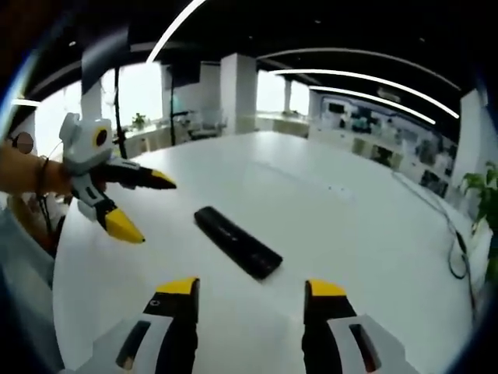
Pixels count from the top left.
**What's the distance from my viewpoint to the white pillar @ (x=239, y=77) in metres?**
2.97 m

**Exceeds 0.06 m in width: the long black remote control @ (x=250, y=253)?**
No

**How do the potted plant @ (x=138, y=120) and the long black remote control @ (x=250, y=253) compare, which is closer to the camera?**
The long black remote control

